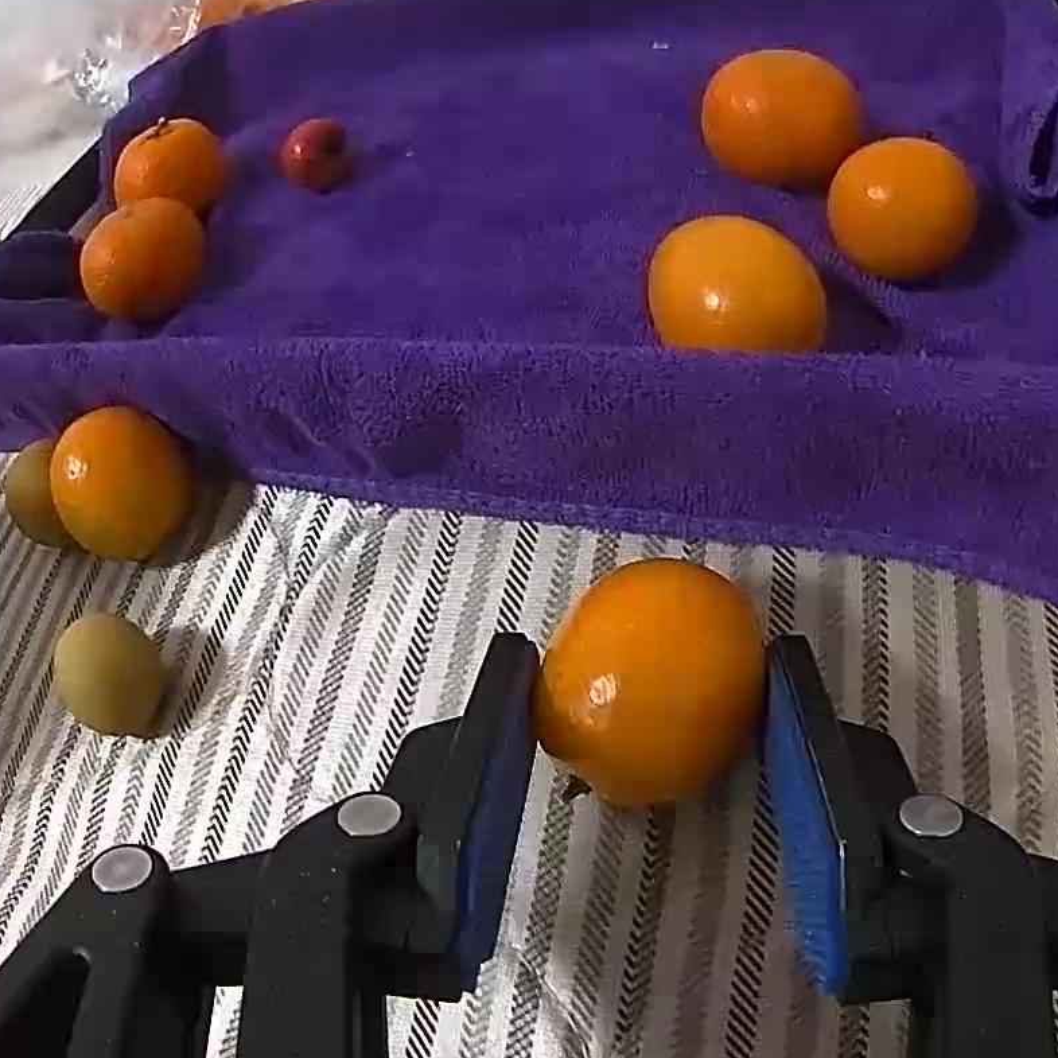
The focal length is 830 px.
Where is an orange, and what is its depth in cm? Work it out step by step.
Pixel: (650, 683)
Edge pixels: (576, 774), (734, 585)
Size in the image = √((734 − 576)² + (774 − 585)²) = 246 px
Actual size ≈ 3.3 cm
Distance = focal length × actual size ÷ size in the image = 830 × 3.3 ÷ 246 = 11.1 cm
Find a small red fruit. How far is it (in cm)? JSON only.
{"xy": [314, 154], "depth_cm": 22.7}
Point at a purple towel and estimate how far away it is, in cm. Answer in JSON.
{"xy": [351, 385], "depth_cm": 13.9}
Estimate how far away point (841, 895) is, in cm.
6.7
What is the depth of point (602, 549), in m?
0.150
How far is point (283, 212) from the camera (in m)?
0.237
